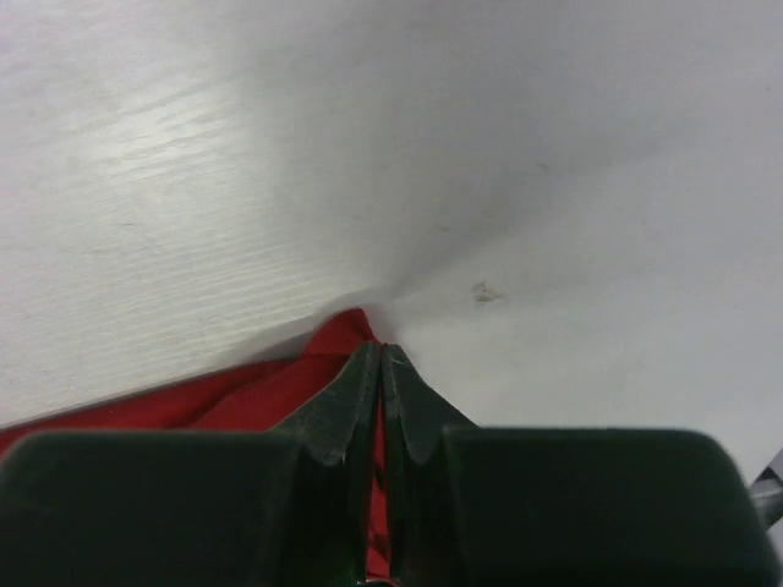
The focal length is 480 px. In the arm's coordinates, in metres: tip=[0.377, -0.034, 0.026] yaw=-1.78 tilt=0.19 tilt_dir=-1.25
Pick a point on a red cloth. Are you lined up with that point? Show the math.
Red cloth: at (242, 398)
Going straight down, the gripper lands at: (370, 306)
Error right in the image: about -0.047 m
Error up in the image: about -0.027 m
Image right, in the arm's axes = (cos(yaw), sin(yaw)) = (cos(-1.78), sin(-1.78)) = (-0.208, -0.978)
Image up, in the arm's axes = (-sin(yaw), cos(yaw)) = (0.978, -0.208)
Move = error right * image right + error up * image up = -0.047 * (-0.208, -0.978) + (-0.027) * (0.978, -0.208) = (-0.017, 0.052) m
Goal = tip + move = (0.377, -0.034) + (-0.017, 0.052) = (0.360, 0.018) m
Distance to move = sqrt((-0.017)^2 + 0.052^2) = 0.055 m
Lined up (within 0.02 m)? 0.055 >= 0.02, so no
